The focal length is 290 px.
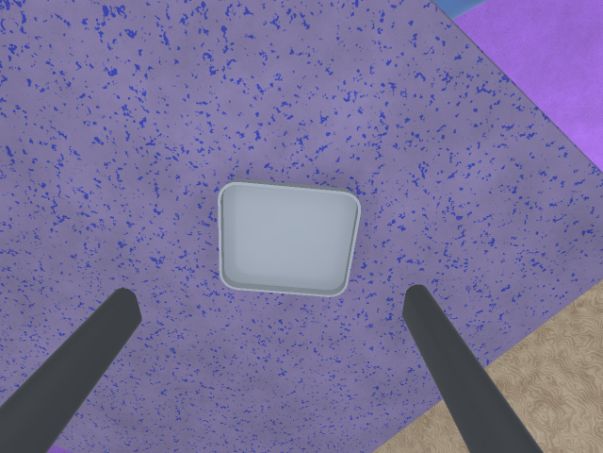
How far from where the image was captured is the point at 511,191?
9.35 inches

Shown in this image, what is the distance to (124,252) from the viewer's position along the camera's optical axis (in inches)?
10.30

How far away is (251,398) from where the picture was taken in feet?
1.10

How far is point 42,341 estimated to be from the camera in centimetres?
30.3

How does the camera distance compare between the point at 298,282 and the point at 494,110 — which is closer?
the point at 494,110

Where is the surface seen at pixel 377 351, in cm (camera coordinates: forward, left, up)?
(30.6, -8.0, -13.2)

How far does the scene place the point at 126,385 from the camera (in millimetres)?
328

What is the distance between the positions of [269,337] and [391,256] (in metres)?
0.15

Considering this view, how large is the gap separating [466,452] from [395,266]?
47.9 cm

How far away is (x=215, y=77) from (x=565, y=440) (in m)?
0.64

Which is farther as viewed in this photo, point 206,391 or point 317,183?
point 206,391

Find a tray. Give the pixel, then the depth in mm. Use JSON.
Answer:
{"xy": [286, 237], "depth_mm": 252}

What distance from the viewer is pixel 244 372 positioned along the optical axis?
31.9 cm

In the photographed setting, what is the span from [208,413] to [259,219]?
261mm

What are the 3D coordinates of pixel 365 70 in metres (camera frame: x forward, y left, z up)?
(0.204, -0.045, 0.110)

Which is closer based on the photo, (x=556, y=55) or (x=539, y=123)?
(x=539, y=123)

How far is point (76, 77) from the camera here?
207 millimetres

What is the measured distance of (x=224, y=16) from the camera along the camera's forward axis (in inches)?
7.58
